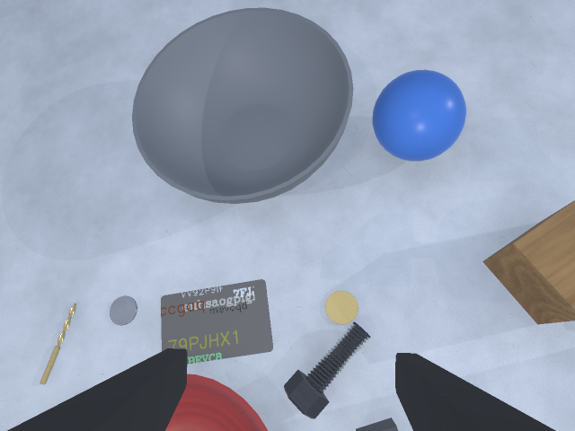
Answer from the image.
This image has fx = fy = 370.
[INFO] farther from camera (the bowl seen at (243, 105) vs the ball seen at (419, 115)): The bowl.
[INFO] camera range gap the card seen at (217, 321) over the bolt seen at (315, 382): 40 millimeters.
[INFO] sensor-to-spot at (481, 213) distance: 286 millimeters.
[INFO] which nearer the block seen at (541, 268) or the coin seen at (341, 307): The block.
